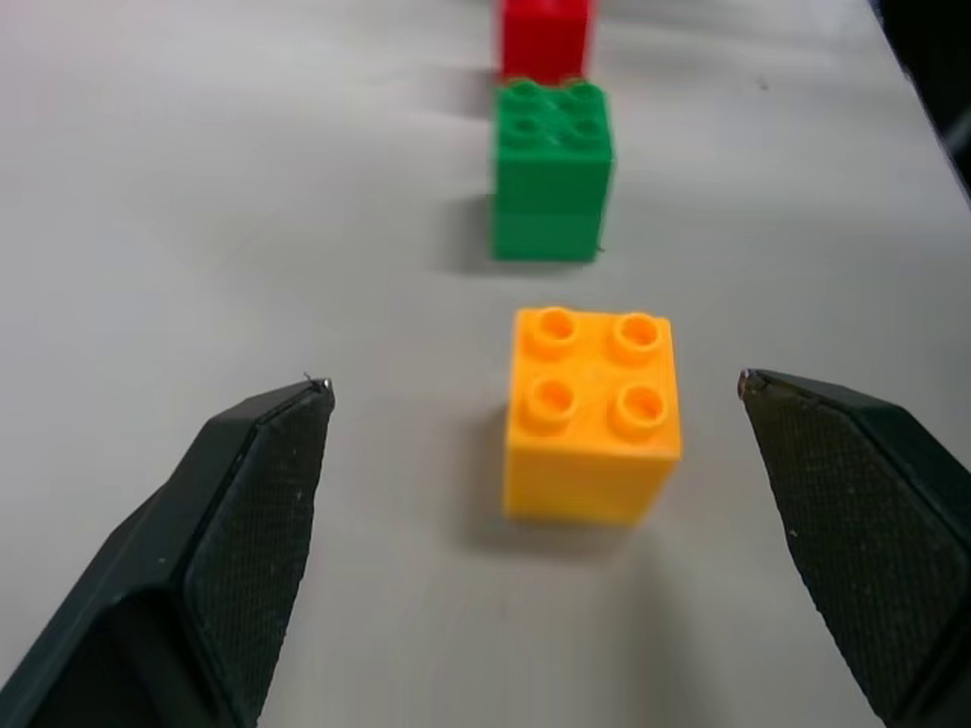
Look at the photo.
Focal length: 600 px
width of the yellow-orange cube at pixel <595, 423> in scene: 3.0 cm
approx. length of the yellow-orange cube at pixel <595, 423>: 4.3 cm
